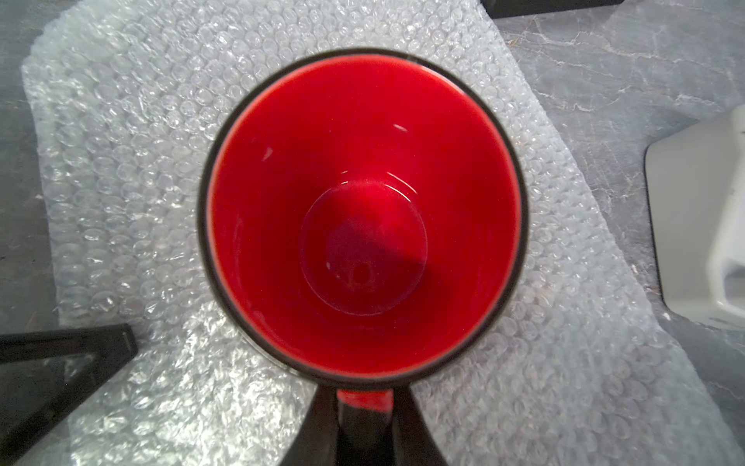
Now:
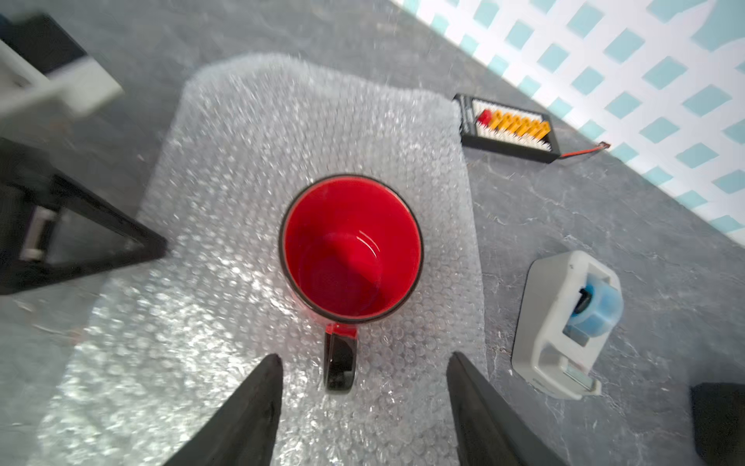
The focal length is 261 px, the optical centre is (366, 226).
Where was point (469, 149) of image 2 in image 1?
[505, 20]
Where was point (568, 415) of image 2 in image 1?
out of view
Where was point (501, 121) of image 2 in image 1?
out of view
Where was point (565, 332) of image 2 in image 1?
out of view
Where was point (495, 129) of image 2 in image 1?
out of view
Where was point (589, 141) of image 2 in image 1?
out of view
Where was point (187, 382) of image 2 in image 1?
out of view
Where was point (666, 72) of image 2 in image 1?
out of view
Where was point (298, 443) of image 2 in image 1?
out of view
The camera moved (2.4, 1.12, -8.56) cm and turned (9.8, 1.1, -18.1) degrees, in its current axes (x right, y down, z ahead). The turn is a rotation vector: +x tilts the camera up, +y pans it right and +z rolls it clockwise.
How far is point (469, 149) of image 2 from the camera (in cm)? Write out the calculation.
Match in image 1: (505, 20)
Lens distortion: small, but non-square pixels can throw off triangulation
Depth ≈ 33.1 cm
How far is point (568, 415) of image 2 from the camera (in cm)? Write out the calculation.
Match in image 1: out of view, so can't triangulate
Depth ≈ 23.0 cm
